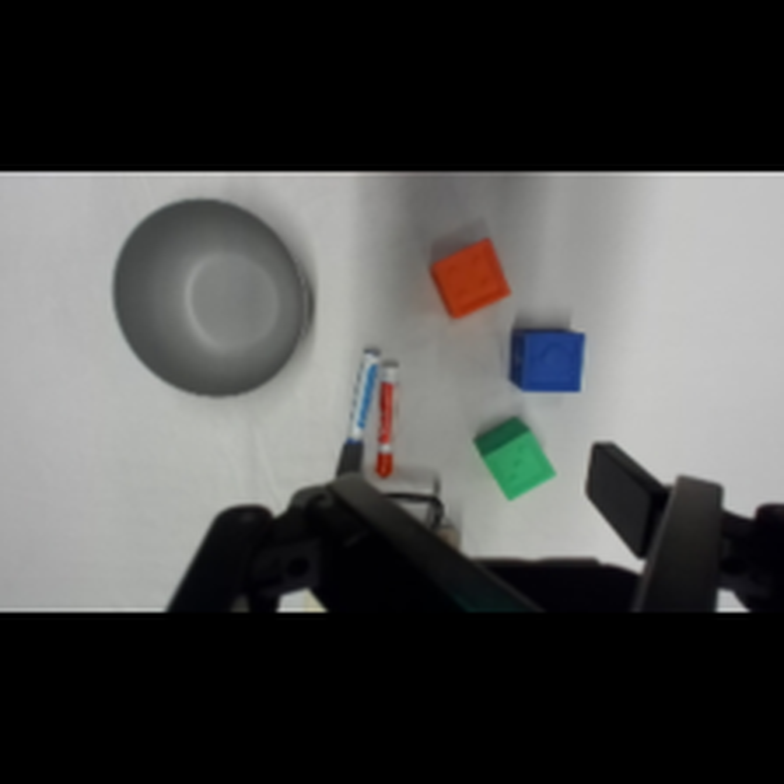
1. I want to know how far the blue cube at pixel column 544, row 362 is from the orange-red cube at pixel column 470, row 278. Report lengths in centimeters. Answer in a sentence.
The 3D distance between the blue cube at pixel column 544, row 362 and the orange-red cube at pixel column 470, row 278 comes to 10.2 centimeters.
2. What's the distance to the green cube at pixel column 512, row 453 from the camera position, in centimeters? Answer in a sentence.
The depth of the green cube at pixel column 512, row 453 is 41.0 centimeters.
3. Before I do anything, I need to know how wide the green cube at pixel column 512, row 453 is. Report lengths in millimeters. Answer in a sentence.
The width across the green cube at pixel column 512, row 453 works out to 50 millimeters.
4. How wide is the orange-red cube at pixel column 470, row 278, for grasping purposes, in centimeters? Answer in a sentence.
The real width of the orange-red cube at pixel column 470, row 278 is roughly 5.2 centimeters.
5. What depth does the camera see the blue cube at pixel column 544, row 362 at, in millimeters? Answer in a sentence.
The camera sees the blue cube at pixel column 544, row 362 at a depth of 389 millimeters.
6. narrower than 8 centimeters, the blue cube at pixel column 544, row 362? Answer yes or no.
yes
